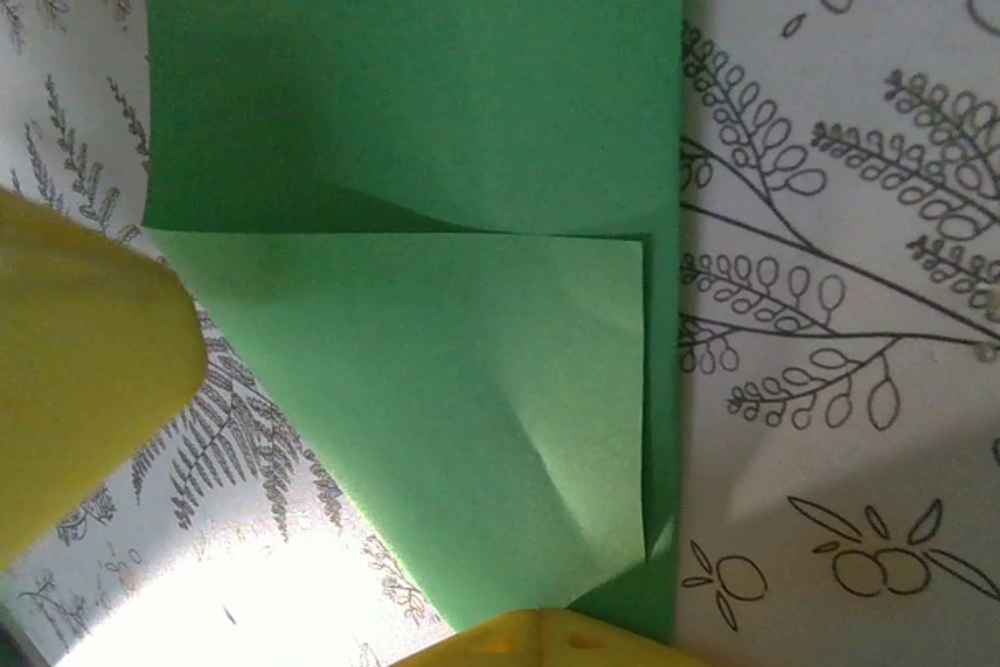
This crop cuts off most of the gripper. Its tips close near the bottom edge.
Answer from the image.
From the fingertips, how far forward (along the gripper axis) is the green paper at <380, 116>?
2.5 cm
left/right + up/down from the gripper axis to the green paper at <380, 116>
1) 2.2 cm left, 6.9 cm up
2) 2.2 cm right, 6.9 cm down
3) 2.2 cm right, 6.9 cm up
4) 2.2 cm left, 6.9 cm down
1) 2.2 cm left, 6.9 cm up
